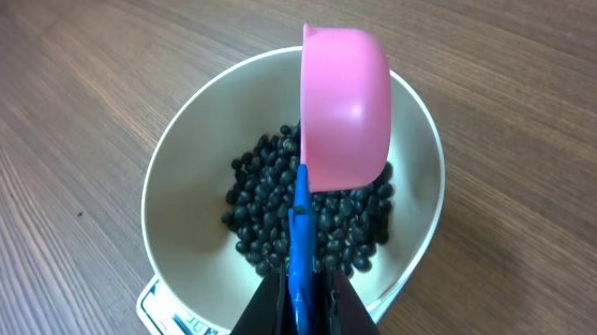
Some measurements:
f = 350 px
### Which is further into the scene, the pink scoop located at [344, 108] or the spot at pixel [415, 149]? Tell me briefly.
That's the spot at pixel [415, 149].

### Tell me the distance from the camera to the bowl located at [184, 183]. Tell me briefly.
Its depth is about 0.232 m.

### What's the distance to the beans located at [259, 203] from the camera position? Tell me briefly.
The beans located at [259, 203] sit about 0.243 m away.

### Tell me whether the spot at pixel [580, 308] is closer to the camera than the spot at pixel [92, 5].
yes

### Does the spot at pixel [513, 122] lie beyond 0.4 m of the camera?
no

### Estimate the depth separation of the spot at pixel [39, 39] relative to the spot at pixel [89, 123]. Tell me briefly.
Roughly 0.105 m.

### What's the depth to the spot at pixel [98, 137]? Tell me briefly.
I'd estimate 0.389 m.

